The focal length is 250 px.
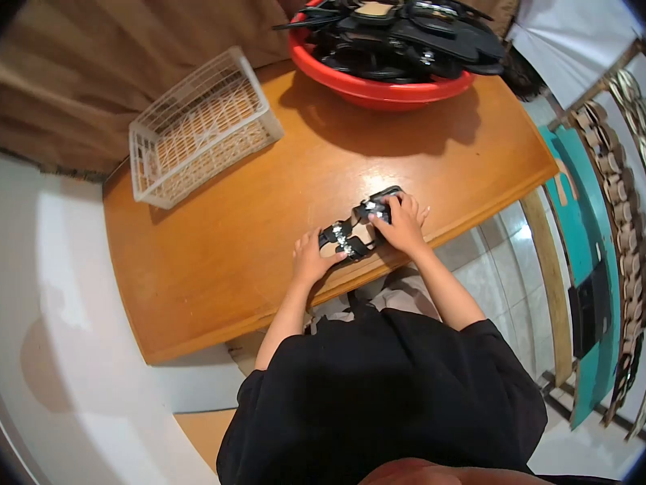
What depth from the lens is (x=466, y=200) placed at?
0.526 m

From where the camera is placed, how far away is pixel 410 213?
0.481 m

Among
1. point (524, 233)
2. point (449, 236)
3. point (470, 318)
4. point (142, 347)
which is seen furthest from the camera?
point (524, 233)

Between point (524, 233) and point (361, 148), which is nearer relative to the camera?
point (361, 148)

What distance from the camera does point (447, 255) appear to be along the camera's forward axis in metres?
1.315

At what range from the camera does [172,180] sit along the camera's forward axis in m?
0.640

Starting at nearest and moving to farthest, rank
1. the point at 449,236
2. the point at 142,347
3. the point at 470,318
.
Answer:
the point at 470,318
the point at 449,236
the point at 142,347

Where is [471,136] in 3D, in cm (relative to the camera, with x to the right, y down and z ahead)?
(39.6, -28.2, 53.2)

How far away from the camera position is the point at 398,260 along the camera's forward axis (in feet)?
1.833

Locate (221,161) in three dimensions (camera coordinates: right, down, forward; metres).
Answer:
(-0.279, -0.221, 0.615)

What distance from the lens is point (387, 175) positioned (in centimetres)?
57.3

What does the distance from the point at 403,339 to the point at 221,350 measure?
1.198 metres

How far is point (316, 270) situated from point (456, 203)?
1.208 ft

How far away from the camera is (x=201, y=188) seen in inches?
25.35

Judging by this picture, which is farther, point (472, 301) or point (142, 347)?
point (142, 347)

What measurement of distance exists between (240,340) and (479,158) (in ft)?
4.424

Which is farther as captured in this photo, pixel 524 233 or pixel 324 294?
pixel 524 233

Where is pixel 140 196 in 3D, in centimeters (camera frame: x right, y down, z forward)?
(-48.7, -12.0, 52.5)

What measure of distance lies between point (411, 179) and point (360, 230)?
0.184 meters

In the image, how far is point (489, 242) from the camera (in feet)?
3.874

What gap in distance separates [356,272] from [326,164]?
0.896 feet

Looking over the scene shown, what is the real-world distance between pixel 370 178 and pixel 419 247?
0.227 meters

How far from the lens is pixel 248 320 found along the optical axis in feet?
1.979
